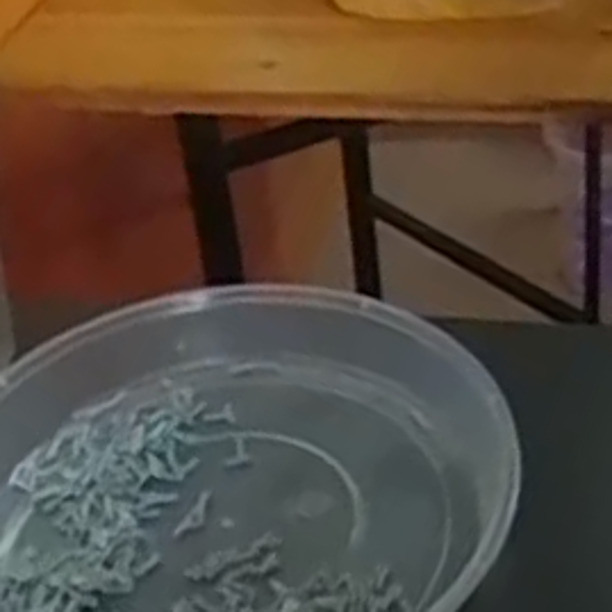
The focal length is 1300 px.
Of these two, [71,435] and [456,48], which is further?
[456,48]

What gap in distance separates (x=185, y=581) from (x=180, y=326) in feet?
0.475

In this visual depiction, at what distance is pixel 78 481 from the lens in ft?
1.862

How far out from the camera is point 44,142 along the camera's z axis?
1.239 metres

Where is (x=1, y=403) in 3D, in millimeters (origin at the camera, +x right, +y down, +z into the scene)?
(-136, 43, 591)

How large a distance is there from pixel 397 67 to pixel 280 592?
49.0 cm

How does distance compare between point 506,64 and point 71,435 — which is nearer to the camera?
point 71,435

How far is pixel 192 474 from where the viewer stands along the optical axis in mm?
570

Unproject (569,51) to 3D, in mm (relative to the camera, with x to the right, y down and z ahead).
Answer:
(191, -184, 919)

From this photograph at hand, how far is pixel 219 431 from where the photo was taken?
58.9cm

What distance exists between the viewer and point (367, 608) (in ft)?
1.633

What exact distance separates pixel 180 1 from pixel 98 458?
2.176ft

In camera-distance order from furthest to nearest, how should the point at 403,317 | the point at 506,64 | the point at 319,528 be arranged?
the point at 506,64 → the point at 403,317 → the point at 319,528

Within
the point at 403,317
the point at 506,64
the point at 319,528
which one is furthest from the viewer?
the point at 506,64

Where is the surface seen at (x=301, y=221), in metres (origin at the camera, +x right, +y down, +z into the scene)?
(-0.006, -0.121, 1.856)

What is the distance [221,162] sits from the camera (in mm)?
1207

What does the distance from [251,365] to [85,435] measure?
84mm

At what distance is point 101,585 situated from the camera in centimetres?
52.1

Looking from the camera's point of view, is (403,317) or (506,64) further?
(506,64)

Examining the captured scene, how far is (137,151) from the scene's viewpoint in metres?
1.237

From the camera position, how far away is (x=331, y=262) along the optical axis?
1.900 meters

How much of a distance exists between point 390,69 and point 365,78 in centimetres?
1.9

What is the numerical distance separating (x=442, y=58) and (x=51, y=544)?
1.634 feet
